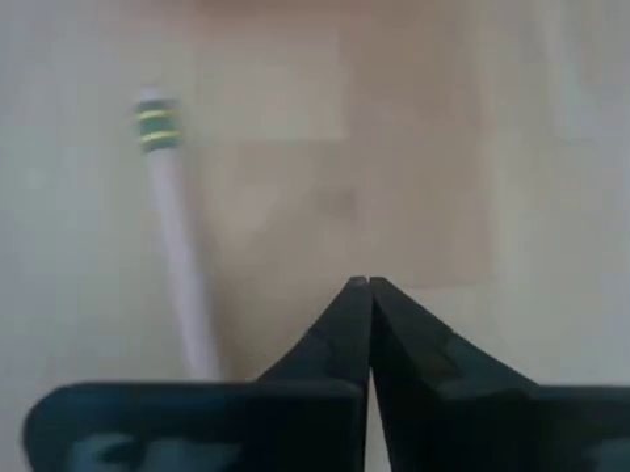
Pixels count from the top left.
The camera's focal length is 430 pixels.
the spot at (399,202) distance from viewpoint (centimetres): 13.1
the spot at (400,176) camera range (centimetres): 13.3
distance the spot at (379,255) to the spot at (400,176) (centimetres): 2.6
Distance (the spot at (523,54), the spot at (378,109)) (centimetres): 6.4
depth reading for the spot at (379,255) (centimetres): 12.7
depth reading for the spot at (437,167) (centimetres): 13.7
